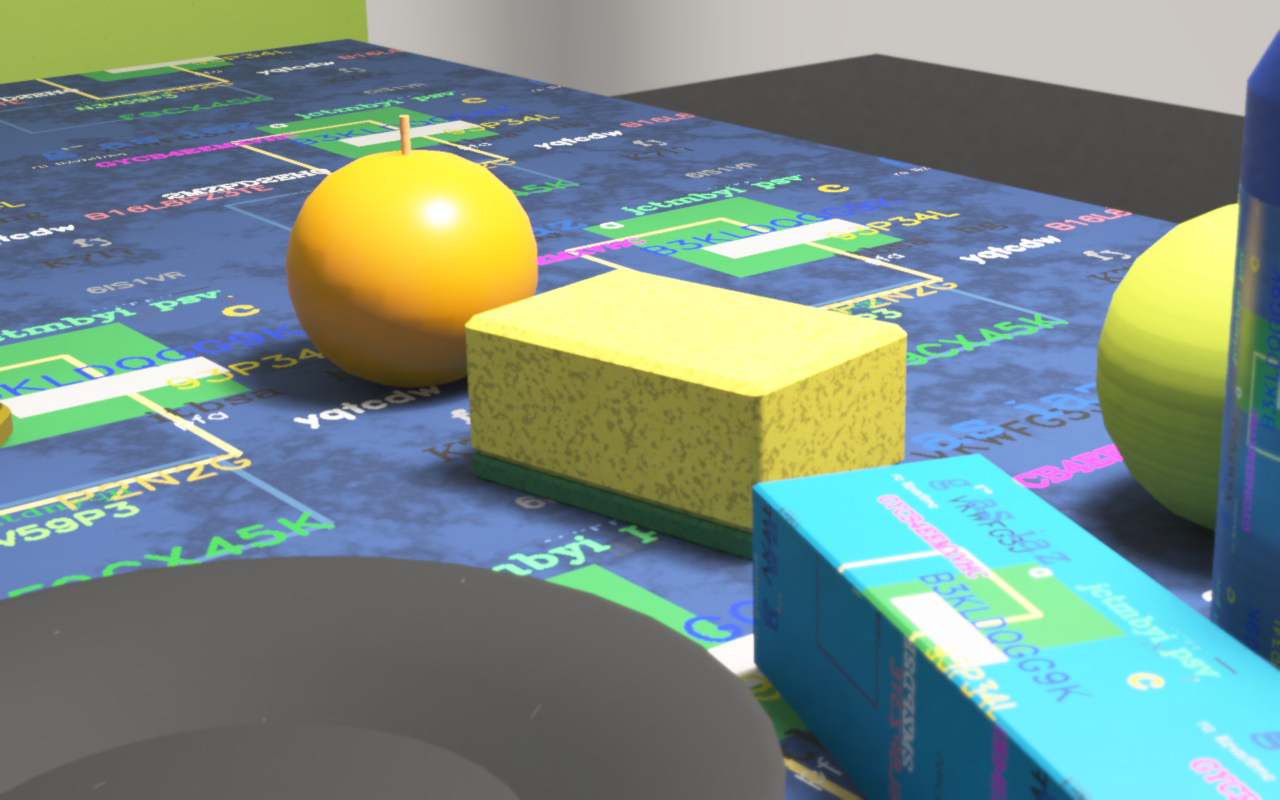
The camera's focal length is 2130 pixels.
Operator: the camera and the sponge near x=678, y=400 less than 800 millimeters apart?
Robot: Yes.
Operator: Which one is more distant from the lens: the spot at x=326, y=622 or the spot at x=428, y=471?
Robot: The spot at x=428, y=471.
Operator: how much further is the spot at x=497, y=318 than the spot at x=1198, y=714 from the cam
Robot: 189 millimeters.
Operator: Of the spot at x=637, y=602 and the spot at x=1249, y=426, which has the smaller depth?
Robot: The spot at x=1249, y=426.
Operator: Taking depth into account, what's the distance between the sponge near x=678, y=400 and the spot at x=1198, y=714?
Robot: 173 millimeters.
